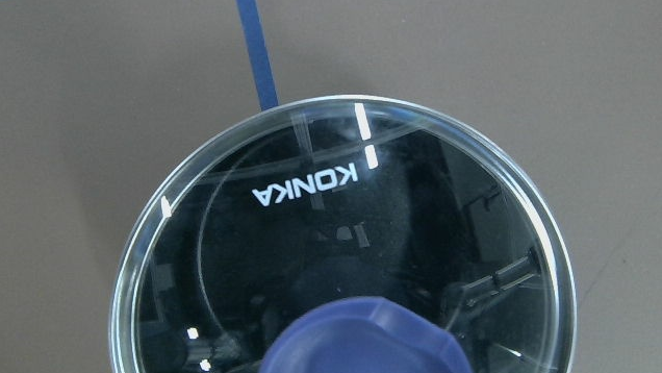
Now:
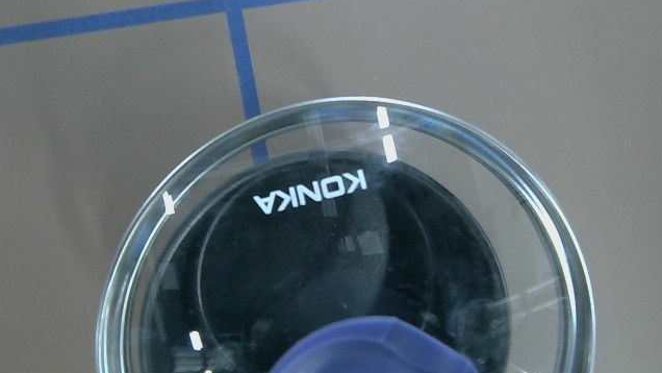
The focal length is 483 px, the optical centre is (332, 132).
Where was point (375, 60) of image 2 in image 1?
[402, 0]
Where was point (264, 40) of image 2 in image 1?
out of view
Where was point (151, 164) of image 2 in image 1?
[150, 130]
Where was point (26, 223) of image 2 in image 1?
[19, 200]
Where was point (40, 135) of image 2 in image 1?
[26, 103]
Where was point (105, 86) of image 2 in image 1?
[94, 44]
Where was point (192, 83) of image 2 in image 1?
[190, 37]
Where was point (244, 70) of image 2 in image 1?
[248, 18]
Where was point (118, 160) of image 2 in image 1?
[113, 128]
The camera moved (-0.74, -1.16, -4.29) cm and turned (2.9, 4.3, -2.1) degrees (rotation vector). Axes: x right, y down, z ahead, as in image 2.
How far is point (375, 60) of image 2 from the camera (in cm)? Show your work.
Match in image 1: (402, 0)
Lens distortion: small
Corrected for the turn = (402, 0) rotated by (-2.9, -4.3, 2.1) degrees = (369, 29)
Shift in y = 29 - 60 = -31 px
Pixels from centre = 29 - 132 = -103 px
Depth = (focal length · move down - pixels from centre · move ahead) / shift = (483 · (-1.16) - (-103) · (-4.29)) / (-31) = (-560.28 - 441.87) / (-31) = -1002.15 / (-31) = 32.3 cm
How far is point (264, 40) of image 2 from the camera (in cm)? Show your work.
Match in image 1: out of view, so can't triangulate
Depth ≈ 30.5 cm
